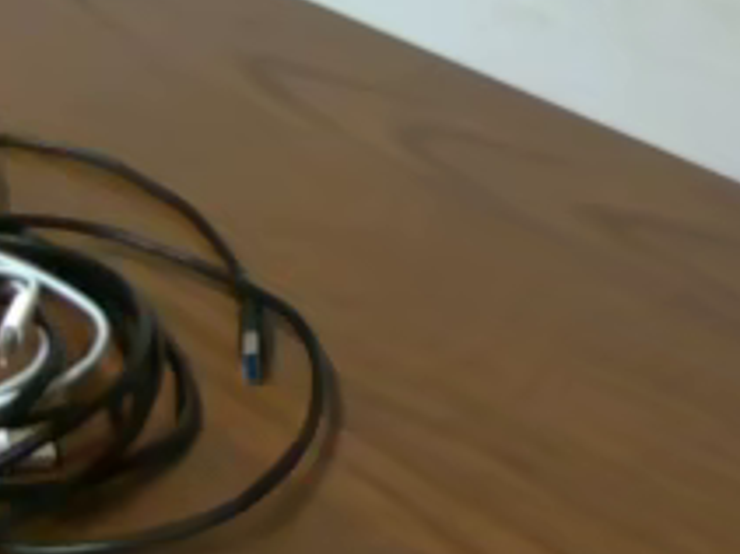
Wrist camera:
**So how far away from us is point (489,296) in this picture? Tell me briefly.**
I'd estimate 46.0 cm.

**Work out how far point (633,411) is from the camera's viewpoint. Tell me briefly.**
It's 41.2 cm away.

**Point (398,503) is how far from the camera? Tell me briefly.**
The camera is 35.4 cm from point (398,503).

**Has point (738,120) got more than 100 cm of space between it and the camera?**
No

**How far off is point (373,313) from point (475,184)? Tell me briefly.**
approx 12.6 cm

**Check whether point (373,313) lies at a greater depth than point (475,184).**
No

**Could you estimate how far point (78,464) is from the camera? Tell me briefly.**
About 34.1 cm.

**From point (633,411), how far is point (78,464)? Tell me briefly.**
Straight line: 19.2 cm.

